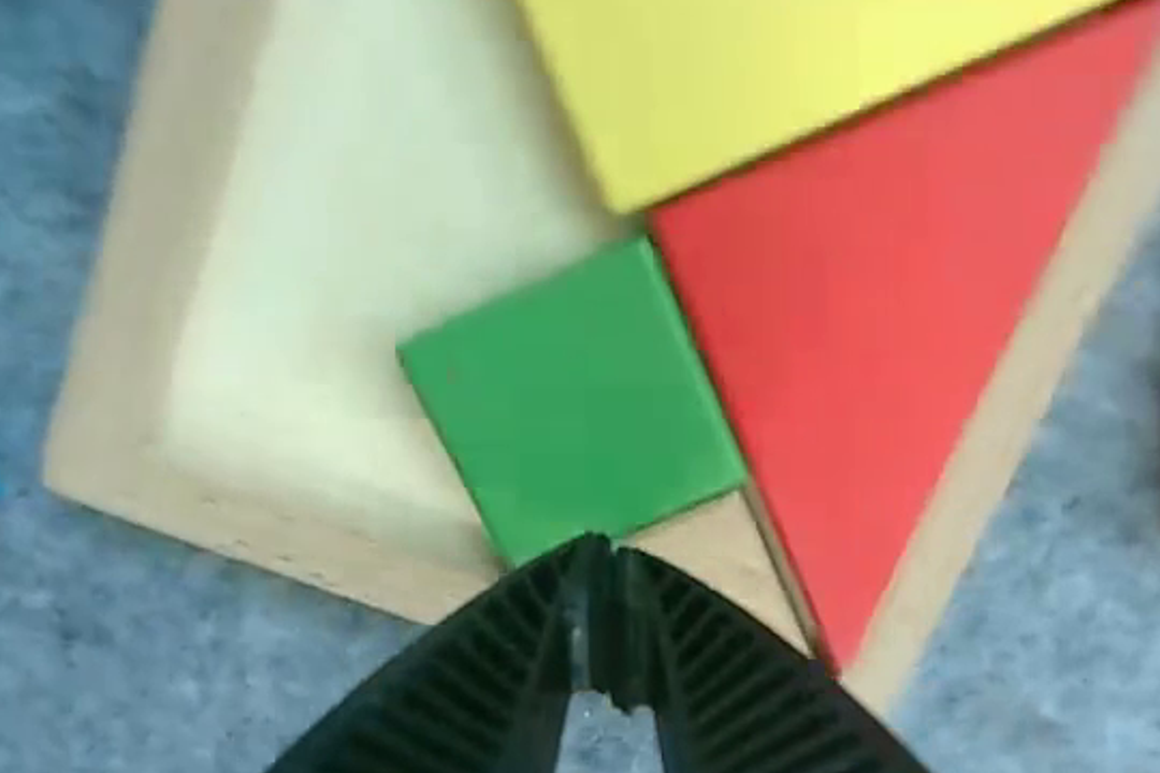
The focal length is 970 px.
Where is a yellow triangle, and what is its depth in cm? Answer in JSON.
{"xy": [783, 20], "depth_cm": 11.6}
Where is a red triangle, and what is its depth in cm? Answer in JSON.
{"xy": [892, 321], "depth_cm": 12.5}
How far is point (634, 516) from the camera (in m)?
0.13
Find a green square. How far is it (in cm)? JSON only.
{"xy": [581, 398], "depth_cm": 12.6}
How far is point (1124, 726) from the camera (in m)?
0.15
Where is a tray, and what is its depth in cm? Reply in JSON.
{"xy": [138, 299], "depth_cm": 12.6}
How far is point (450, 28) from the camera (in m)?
0.12
